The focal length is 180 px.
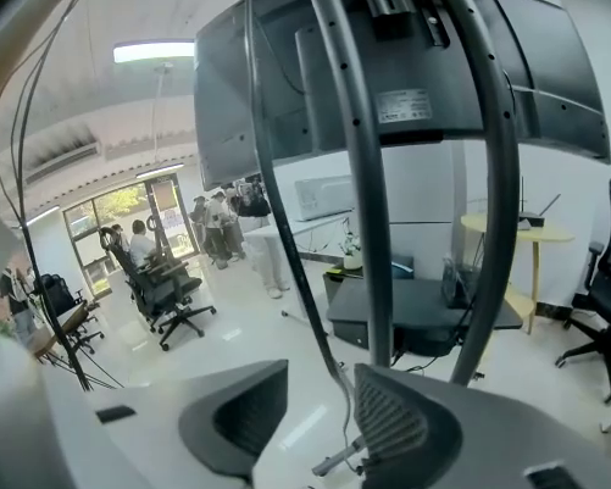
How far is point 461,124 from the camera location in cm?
23.5

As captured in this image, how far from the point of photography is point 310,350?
1.11 metres

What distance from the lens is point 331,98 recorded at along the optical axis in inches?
12.73

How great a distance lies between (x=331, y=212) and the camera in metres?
1.26

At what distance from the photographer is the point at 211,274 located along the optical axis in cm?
323.8

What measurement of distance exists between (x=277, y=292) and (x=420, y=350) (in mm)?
1513

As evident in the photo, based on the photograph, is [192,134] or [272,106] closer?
[272,106]

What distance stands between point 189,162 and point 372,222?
5.59 metres

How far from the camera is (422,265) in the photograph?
1.03 meters

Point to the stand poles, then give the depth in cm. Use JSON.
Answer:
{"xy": [367, 204], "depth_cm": 26.6}

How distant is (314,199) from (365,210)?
37.64 inches

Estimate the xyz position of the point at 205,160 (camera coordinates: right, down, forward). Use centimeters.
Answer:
(-30.4, -25.9, 51.7)

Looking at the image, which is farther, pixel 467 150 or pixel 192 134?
pixel 192 134

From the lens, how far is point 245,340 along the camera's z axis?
1341 millimetres

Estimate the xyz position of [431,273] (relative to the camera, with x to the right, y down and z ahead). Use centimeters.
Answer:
(79.5, 17.1, 100.7)

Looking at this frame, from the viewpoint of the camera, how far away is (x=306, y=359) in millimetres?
1051

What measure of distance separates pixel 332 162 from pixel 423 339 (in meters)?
1.61
